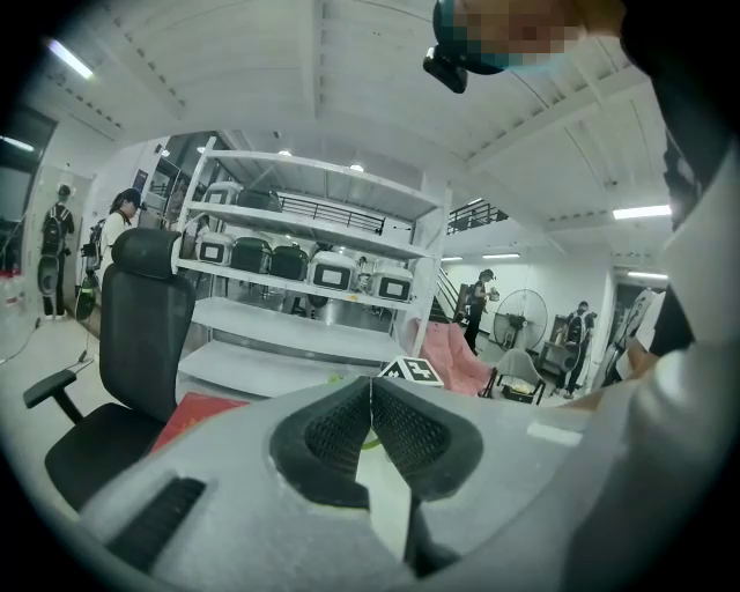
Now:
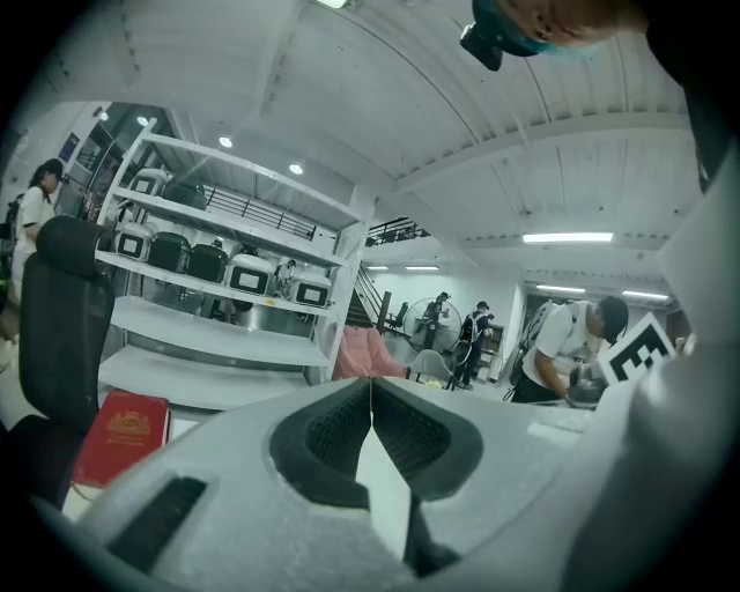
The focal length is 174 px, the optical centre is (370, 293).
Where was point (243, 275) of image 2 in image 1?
[326, 272]
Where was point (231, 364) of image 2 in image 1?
[311, 358]
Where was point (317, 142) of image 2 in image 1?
[377, 134]
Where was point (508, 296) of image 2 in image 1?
[597, 286]
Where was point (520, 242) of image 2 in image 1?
[610, 219]
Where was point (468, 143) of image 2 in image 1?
[538, 109]
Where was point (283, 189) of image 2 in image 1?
[355, 183]
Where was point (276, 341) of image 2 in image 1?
[354, 336]
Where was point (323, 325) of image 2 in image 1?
[402, 320]
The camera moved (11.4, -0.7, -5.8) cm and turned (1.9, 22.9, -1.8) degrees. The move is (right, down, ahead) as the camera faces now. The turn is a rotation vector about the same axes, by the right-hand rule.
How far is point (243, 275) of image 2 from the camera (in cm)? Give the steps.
Match in image 1: (326, 272)
Lens distortion: too large to triangulate
Depth ≈ 97.6 cm
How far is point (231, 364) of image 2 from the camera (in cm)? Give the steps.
Match in image 1: (311, 358)
Lens distortion: too large to triangulate
Depth ≈ 143.9 cm
